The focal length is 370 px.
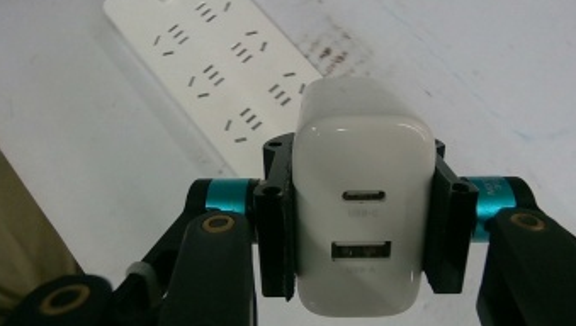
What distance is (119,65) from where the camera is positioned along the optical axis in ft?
0.981

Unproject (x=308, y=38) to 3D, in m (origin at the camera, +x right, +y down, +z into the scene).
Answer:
(0.016, -0.097, 0.287)

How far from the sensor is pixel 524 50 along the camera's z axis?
0.871ft

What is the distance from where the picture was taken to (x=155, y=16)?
10.64 inches

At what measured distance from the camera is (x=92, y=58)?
0.303 metres

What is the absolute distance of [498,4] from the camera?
27.4cm

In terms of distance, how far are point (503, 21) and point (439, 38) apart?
0.170ft

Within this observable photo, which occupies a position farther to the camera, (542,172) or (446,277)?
(542,172)

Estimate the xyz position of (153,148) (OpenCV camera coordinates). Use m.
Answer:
(-0.100, -0.011, 0.285)

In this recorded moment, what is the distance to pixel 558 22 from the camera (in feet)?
0.873

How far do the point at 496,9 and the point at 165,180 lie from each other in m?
0.284

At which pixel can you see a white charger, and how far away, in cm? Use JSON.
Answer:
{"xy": [361, 197], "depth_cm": 8.6}

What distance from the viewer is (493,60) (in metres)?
0.267

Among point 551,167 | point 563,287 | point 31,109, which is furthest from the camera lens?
point 31,109

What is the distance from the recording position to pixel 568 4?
26.7 cm

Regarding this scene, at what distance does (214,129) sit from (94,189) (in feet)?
0.357

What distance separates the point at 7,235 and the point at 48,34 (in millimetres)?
216

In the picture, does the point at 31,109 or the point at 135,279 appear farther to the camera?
the point at 31,109
